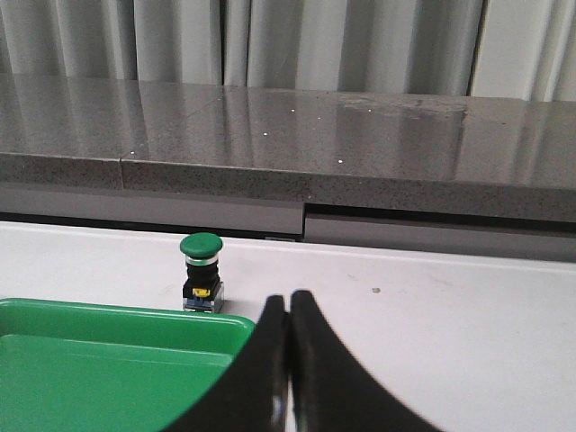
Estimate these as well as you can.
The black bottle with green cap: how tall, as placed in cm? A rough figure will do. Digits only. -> 8
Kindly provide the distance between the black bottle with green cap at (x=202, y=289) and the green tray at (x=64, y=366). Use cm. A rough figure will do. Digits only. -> 12
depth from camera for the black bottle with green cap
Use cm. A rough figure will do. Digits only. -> 40
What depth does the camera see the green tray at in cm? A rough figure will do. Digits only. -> 36
